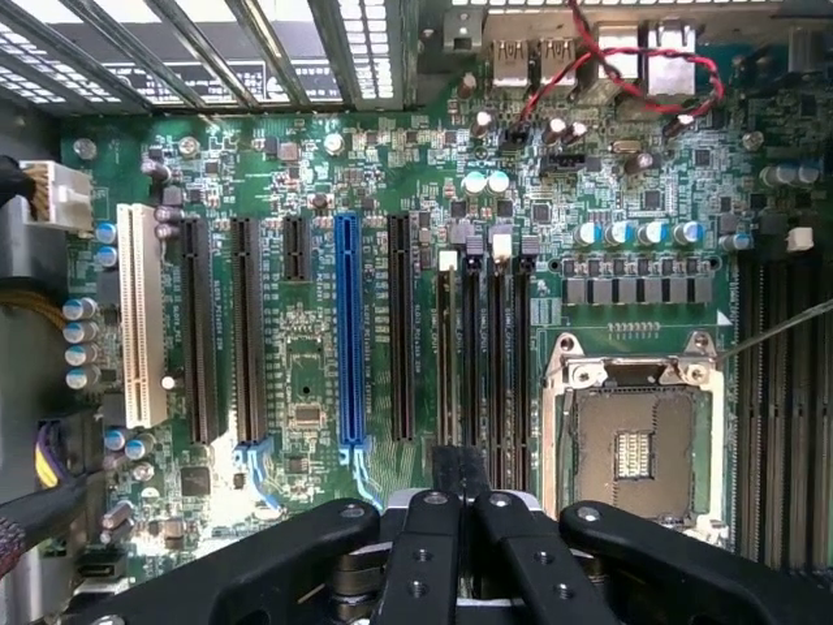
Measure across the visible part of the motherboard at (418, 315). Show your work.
Real size ≈ 27.5 cm
Opposite edges: (66, 335), (738, 297)
Size in the image = sqrt((738 - 66)^2 + (335 - 297)^2) = 673 px
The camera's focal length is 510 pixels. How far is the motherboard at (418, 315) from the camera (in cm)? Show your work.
Distance = focal length * real size / size in the image = 510 * 27.5 / 673 = 20.8 cm
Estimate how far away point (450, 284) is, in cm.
20.7
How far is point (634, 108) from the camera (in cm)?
20.3
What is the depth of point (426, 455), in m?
0.214
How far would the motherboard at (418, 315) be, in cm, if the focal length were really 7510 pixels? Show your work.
Distance = focal length * real size / size in the image = 7510 * 27.5 / 673 = 306.9 cm
